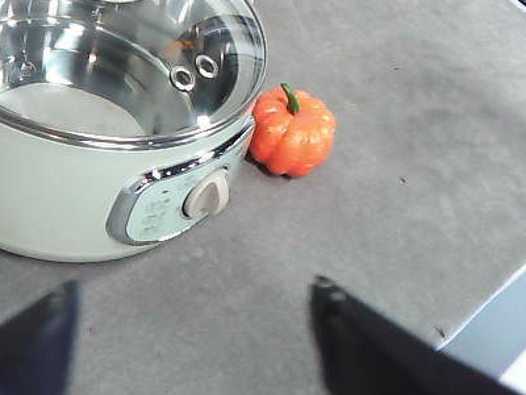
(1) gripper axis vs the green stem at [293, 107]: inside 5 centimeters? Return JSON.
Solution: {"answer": false}
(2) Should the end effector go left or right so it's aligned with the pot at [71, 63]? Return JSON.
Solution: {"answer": "left"}
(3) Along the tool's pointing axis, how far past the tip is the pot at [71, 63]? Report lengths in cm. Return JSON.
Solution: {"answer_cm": 38.5}
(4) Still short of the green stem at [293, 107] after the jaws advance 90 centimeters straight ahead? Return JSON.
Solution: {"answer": false}
